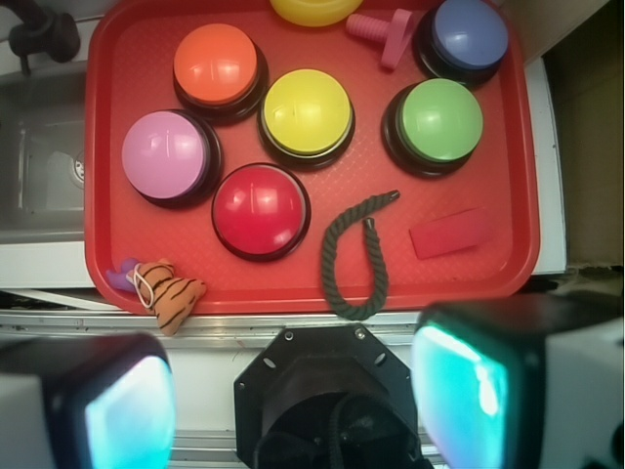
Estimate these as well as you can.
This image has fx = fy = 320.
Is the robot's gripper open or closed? Open
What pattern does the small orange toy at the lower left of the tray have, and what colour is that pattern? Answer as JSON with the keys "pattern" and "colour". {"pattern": "stripes", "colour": "black"}
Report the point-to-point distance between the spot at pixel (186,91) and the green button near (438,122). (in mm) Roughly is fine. Best guess: 212 mm.
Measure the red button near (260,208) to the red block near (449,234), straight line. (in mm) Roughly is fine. Roughly 169 mm in a straight line.
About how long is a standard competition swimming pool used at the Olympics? An Olympic swimming pool is 50 metres long.
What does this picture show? A gripper's-eye view looks down on a red tray beside a sink, holding six colourful domed buttons, a short dark rope, a striped toy and a few other small items.
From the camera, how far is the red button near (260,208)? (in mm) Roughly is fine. The camera is 262 mm from the red button near (260,208).
